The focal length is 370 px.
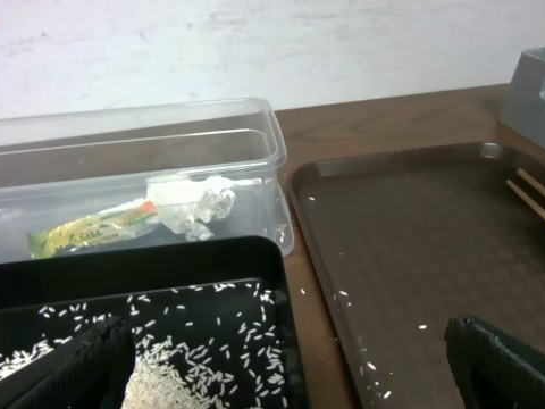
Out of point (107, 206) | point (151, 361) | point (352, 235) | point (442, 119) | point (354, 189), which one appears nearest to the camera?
point (151, 361)

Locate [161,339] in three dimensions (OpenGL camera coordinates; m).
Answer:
(-0.081, -0.098, -0.272)

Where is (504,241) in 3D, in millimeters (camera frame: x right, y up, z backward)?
(220, -35, -337)

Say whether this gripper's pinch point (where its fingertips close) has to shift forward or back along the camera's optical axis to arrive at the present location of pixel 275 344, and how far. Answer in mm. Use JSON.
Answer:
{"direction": "forward", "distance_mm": 168}

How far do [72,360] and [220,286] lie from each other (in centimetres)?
23.8

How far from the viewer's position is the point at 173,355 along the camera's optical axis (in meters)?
0.261

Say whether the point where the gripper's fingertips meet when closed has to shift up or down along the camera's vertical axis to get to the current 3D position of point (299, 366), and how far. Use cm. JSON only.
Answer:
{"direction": "down", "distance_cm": 6.6}

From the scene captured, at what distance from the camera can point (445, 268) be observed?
31.4 cm

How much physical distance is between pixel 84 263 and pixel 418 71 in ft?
1.911

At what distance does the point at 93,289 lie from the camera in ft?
0.999

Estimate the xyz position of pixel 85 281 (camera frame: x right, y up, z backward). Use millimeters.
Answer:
(-149, -62, -301)

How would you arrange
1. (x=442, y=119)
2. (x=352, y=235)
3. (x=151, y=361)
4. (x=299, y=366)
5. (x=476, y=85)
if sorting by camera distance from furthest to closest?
(x=476, y=85)
(x=442, y=119)
(x=352, y=235)
(x=151, y=361)
(x=299, y=366)

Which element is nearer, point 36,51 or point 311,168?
point 311,168

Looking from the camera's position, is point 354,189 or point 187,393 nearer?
point 187,393

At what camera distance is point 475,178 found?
1.382ft

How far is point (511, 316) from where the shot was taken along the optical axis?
0.889 feet

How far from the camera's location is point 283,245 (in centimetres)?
33.9

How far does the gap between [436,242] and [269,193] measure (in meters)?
0.168

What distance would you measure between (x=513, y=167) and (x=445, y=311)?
0.256 meters

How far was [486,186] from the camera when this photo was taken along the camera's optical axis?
1.337 feet

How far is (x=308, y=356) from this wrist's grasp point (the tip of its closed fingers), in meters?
0.177

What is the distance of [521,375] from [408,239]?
11.64 inches

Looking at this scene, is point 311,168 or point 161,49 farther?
point 161,49

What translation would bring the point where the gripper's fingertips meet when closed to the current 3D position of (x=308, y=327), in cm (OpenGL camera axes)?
(2.4, -5.8, -17.9)

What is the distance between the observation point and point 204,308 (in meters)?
0.293

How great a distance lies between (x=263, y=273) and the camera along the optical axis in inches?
12.16

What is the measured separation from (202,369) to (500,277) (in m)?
0.250
